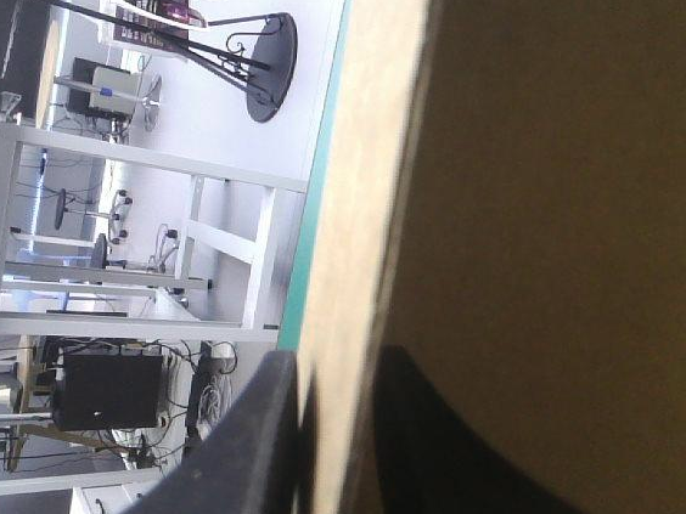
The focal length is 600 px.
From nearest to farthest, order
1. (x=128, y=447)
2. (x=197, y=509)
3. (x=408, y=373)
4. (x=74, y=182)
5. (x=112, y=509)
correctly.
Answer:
1. (x=197, y=509)
2. (x=408, y=373)
3. (x=112, y=509)
4. (x=128, y=447)
5. (x=74, y=182)

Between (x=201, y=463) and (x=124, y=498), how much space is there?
2.626 meters

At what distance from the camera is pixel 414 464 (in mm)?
79

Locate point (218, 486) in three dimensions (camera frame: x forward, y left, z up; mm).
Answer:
(74, 15, -28)

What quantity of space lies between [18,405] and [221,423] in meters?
3.405

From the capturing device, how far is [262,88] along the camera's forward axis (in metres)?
2.520

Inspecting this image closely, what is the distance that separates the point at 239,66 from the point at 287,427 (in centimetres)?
273.0

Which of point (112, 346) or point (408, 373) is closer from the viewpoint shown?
point (408, 373)

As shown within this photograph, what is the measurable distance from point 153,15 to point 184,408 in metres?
1.701

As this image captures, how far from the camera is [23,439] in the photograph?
117.84 inches

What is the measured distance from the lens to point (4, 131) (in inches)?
61.35

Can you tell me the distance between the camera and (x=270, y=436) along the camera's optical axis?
0.281 feet

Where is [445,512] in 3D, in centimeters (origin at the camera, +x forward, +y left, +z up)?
(6.7, -1.1, -2.8)

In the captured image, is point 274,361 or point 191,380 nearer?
point 274,361

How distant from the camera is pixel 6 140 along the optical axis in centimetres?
156.6

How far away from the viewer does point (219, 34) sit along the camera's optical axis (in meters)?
2.894

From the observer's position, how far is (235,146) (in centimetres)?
281.6

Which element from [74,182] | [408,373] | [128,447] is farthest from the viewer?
[74,182]

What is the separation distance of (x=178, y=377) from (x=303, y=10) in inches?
68.63

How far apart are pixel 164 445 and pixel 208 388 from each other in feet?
1.450

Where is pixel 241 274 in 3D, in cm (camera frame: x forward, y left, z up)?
(256.4, 43.4, -7.3)

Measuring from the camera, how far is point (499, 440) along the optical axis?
0.147 meters

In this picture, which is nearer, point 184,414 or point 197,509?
point 197,509
